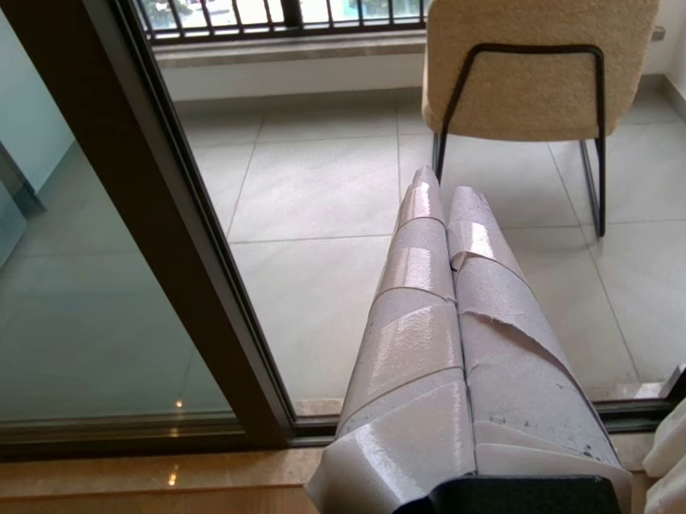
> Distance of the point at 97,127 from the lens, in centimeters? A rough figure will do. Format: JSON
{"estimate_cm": 63}
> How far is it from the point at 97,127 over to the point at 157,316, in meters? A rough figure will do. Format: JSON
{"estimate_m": 0.37}
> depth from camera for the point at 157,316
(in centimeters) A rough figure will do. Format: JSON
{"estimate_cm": 91}
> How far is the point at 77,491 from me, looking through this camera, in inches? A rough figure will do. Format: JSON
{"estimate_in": 49}
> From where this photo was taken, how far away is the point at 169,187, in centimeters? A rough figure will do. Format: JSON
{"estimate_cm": 69}
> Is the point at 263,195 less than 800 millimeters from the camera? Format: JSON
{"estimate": false}
